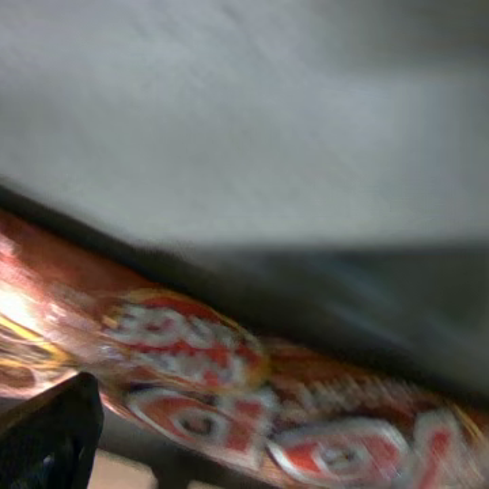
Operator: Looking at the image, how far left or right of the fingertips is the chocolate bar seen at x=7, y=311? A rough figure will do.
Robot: 6 cm to the left
